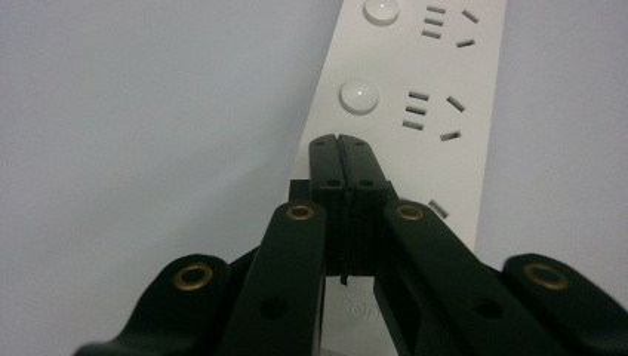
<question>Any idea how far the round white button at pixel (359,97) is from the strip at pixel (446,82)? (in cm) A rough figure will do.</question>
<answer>4 cm</answer>
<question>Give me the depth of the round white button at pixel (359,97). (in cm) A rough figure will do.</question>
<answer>12 cm</answer>
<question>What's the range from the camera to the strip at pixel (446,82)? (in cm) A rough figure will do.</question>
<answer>13 cm</answer>
